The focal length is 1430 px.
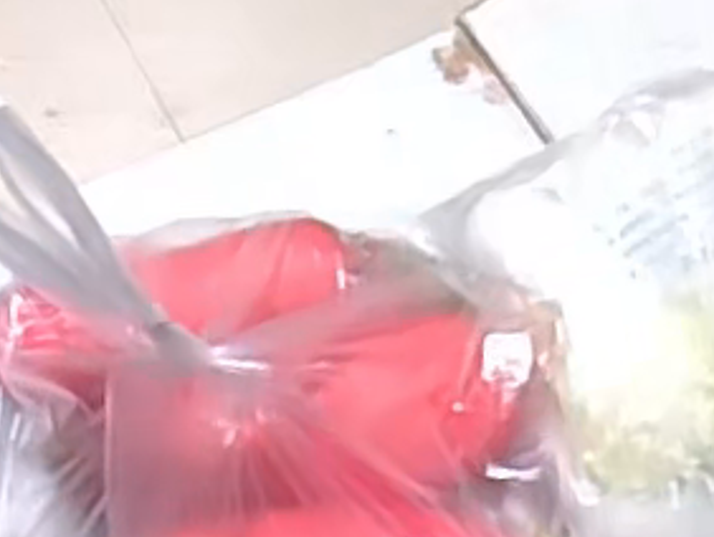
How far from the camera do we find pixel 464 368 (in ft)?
1.900

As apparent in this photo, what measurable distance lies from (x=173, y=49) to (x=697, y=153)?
1.244 metres

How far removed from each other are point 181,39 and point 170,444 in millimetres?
1340

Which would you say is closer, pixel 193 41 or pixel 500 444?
pixel 500 444

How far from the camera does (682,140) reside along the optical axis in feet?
2.104

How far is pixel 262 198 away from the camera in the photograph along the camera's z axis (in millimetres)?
714

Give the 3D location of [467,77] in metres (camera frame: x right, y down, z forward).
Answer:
(0.057, -0.100, 0.748)

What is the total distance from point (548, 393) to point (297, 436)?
116 mm

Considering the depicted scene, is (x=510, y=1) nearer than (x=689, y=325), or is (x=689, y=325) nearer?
(x=689, y=325)

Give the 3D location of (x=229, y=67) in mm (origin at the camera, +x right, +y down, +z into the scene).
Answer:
(-162, -255, 1801)

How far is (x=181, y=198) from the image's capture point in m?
0.719

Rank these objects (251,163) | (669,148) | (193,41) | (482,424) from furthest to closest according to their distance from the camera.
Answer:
(193,41) > (251,163) > (669,148) > (482,424)

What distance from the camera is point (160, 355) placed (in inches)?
19.88

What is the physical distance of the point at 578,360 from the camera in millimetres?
610

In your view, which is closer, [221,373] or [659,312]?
[221,373]

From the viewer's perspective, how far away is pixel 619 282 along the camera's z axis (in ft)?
2.032

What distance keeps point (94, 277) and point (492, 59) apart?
0.343 metres

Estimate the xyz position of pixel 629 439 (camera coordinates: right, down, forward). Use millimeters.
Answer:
(109, 69, 583)

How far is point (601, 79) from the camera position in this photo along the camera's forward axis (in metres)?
0.760

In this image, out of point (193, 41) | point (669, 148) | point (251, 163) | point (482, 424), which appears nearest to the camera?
point (482, 424)

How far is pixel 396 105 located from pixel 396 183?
0.048 m

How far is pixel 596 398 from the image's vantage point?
601 mm

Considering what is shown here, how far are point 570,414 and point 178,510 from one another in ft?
0.570
